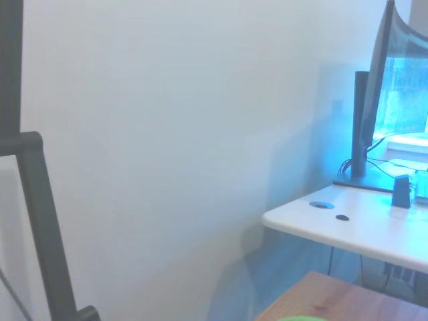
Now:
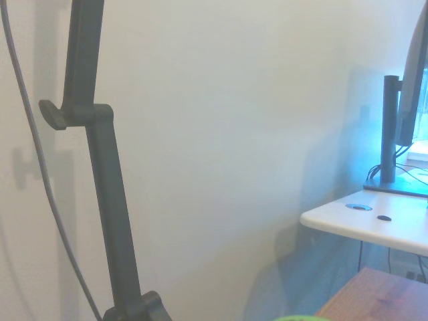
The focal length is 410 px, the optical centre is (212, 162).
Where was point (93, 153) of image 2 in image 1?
[23, 181]
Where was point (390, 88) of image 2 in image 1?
[361, 84]
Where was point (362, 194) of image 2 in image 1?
[330, 189]
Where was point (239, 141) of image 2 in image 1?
[197, 147]
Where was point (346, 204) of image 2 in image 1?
[310, 202]
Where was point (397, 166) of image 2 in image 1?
[368, 160]
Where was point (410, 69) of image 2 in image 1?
[374, 70]
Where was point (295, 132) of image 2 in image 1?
[259, 133]
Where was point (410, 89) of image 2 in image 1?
[373, 90]
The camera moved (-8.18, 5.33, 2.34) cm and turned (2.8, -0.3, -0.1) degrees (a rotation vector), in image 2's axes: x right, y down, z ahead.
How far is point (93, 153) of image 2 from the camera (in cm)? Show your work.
In image 1: (23, 181)
Lens distortion: small
Corrected for the turn = (23, 181) rotated by (-2.8, 0.3, 0.1) degrees = (25, 201)
Disparity in x = 25 - 93 = -68 px
Pixels from centre = 25 - 212 = -187 px
Depth = (focal length · move right - pixels from centre · move ahead) / disparity = (410 · (-8.18) - (-187) · 2.34) / (-68) = (-3353.8 - (-437.58)) / (-68) = -2916.22 / (-68) = 42.9 cm
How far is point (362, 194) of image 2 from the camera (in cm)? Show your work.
In image 1: (330, 189)
Lens distortion: small
Corrected for the turn = (330, 189) rotated by (-2.8, 0.3, 0.1) degrees = (333, 209)
Disparity in x = 333 - 362 = -29 px
Pixels from centre = 333 - 212 = 121 px
Depth = (focal length · move right - pixels from centre · move ahead) / disparity = (410 · (-8.18) - 121 · 2.34) / (-29) = (-3353.8 - 283.14) / (-29) = -3636.94 / (-29) = 125.4 cm
